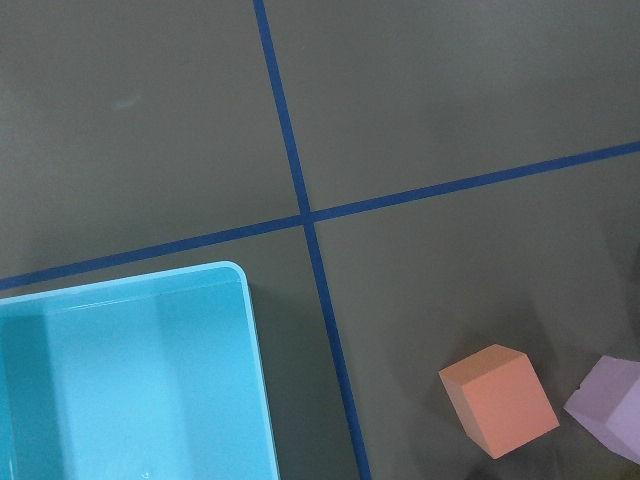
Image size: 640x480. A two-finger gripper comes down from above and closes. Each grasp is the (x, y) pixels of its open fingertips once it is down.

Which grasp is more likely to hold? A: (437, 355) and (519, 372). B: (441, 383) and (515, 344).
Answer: B

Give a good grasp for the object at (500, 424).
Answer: [[460, 437], [513, 345]]

